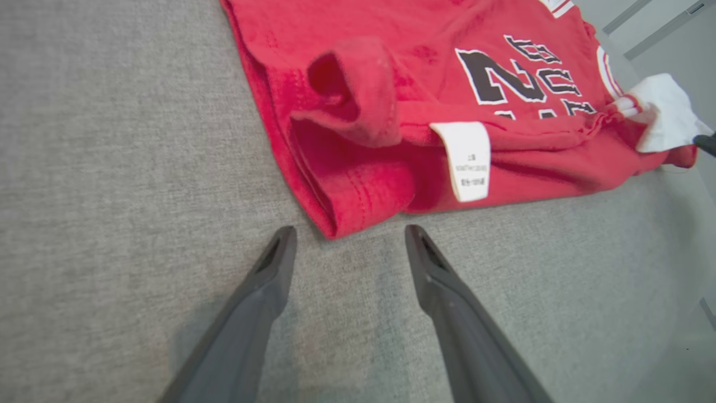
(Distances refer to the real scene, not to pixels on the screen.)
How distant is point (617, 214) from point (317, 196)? Taking depth into account, point (317, 196) and point (617, 214) are 25.1 centimeters apart.
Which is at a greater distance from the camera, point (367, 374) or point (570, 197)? In this photo, of point (367, 374) and point (570, 197), the more distant one is point (570, 197).
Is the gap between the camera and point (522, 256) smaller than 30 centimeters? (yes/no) Yes.
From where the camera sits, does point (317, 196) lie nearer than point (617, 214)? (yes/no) Yes.
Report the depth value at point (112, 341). Point (112, 341) appears at a camera distance of 7.4 centimeters.
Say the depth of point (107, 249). Point (107, 249) appears at a camera distance of 8.0 centimeters.
